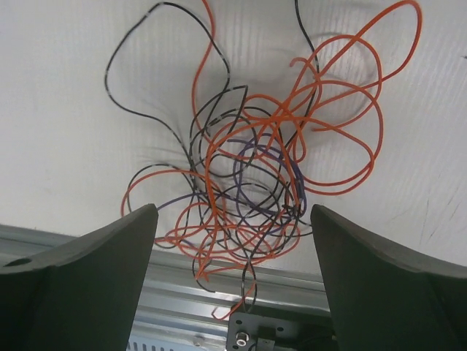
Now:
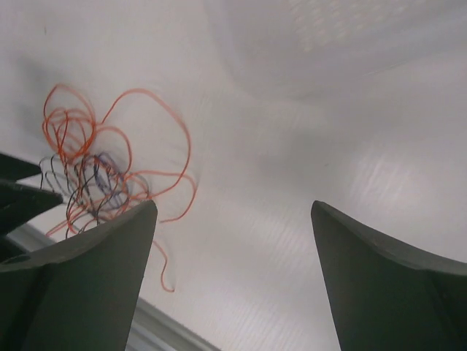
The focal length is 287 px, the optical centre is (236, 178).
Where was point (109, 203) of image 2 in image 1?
out of view
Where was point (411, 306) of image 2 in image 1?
on the gripper
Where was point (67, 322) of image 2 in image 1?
on the gripper
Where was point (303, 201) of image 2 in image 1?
out of view
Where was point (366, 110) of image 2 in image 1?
out of view
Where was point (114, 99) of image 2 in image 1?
out of view
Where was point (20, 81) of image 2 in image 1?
out of view
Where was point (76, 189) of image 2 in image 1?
out of view
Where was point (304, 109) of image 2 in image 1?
out of view
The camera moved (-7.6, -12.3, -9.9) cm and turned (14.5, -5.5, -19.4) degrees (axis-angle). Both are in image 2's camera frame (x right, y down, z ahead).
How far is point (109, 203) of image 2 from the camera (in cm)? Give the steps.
Same point in image 1: out of view, so can't triangulate
Depth ~ 37.7 cm
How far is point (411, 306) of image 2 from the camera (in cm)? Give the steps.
Same point in image 1: it moves with the camera, so can't triangulate
Depth ~ 6.8 cm
